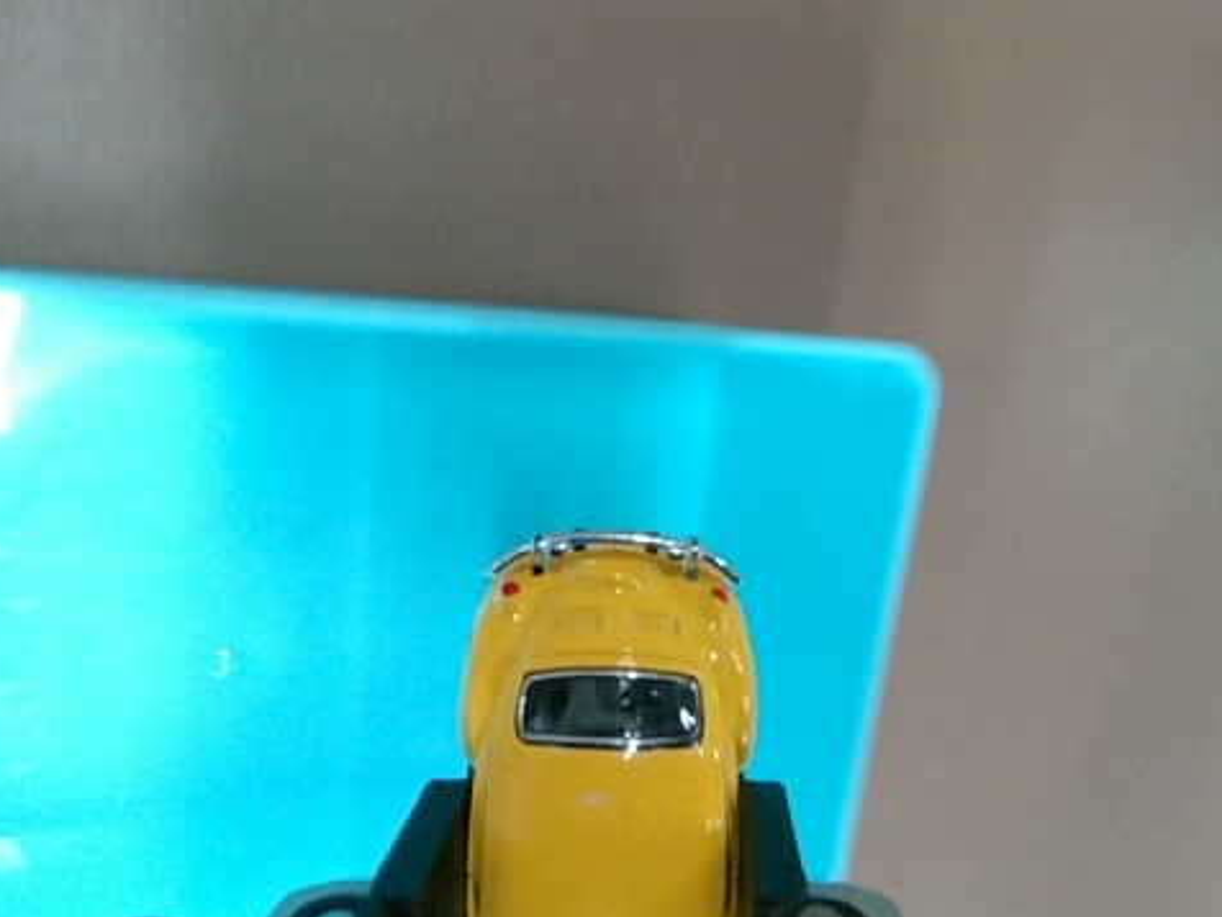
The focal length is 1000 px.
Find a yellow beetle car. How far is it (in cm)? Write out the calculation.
Position in the image: (609, 694)
Edges: (473, 796), (735, 804)
Apparent span = √((735 − 473)² + (804 − 796)²) = 262 px
Actual span ≈ 3.6 cm
Distance from the camera = focal length × actual span ÷ apparent span = 1000 × 3.6 ÷ 262 = 13.7 cm
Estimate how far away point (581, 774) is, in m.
0.132
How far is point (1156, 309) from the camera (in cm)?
40.2
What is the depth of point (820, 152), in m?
0.327
